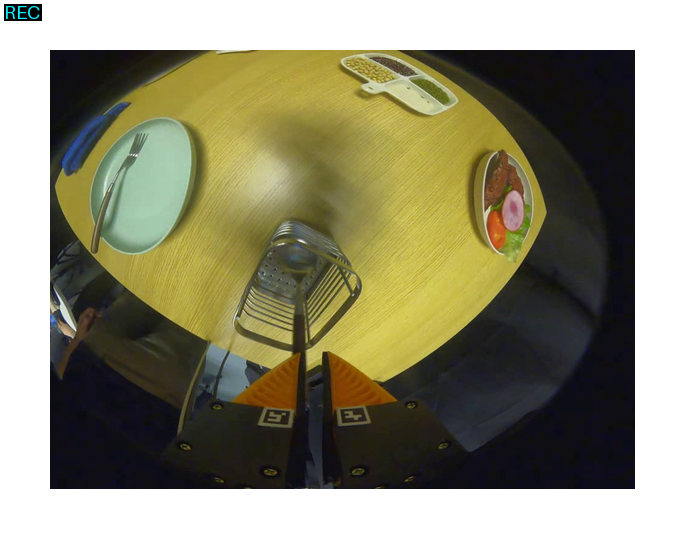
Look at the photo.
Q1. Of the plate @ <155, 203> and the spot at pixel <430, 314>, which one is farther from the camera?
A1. spot at pixel <430, 314>

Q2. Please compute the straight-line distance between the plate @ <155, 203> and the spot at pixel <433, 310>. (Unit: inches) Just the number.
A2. 17.8

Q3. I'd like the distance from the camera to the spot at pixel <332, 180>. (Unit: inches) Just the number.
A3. 7.9

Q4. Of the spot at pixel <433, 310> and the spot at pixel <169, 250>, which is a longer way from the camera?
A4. spot at pixel <433, 310>

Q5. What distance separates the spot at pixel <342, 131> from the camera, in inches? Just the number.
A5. 6.8

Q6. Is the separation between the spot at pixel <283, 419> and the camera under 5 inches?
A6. Yes.

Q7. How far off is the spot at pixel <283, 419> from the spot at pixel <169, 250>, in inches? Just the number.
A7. 10.3

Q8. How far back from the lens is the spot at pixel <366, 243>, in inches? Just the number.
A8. 9.5

